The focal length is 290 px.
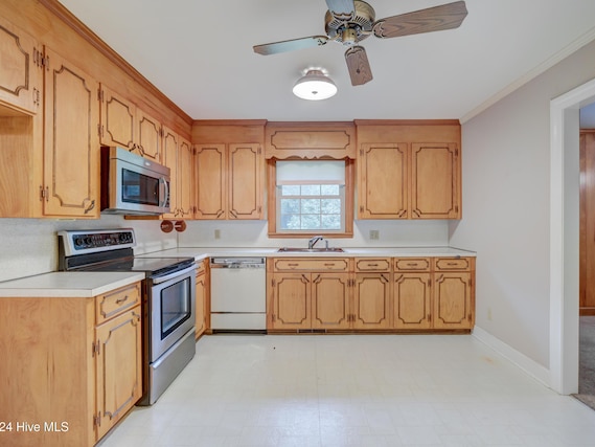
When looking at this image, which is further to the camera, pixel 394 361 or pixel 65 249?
pixel 394 361

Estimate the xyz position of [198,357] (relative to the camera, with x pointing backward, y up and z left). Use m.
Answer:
(-2.72, -1.23, 0.90)

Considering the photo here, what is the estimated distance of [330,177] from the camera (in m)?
3.74

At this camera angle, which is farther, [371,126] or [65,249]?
[371,126]

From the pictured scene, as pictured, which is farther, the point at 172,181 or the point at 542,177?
the point at 172,181

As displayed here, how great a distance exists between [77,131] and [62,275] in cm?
88

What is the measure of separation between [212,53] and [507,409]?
3.13 meters

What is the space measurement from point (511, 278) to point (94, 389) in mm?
3145

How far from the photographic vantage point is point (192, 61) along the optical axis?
7.18 feet

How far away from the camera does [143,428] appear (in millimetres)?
1808

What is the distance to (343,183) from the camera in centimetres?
372

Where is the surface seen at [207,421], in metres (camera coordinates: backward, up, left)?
(-1.85, -1.23, 0.56)

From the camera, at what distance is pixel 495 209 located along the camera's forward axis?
9.05ft

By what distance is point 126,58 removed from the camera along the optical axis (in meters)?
2.17

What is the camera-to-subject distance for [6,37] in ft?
4.66

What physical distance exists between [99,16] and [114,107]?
588mm

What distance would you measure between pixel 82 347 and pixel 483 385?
2650 mm

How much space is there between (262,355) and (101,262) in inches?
61.6

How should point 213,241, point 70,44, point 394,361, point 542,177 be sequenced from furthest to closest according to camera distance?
1. point 213,241
2. point 394,361
3. point 542,177
4. point 70,44

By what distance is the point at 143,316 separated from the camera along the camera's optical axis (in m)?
2.00

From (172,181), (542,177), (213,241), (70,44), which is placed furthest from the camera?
(213,241)

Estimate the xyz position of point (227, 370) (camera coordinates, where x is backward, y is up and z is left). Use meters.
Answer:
(-2.48, -1.23, 0.58)

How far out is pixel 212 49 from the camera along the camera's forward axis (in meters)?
2.03
